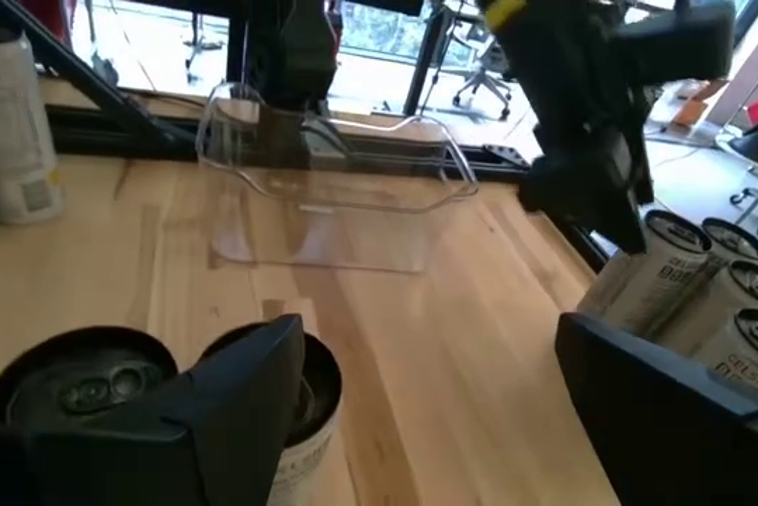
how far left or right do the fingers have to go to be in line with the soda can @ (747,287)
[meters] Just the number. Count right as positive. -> +0.244
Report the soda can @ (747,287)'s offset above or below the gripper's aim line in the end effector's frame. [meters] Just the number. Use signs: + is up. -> -0.082
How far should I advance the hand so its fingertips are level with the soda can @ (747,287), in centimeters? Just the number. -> 20.0
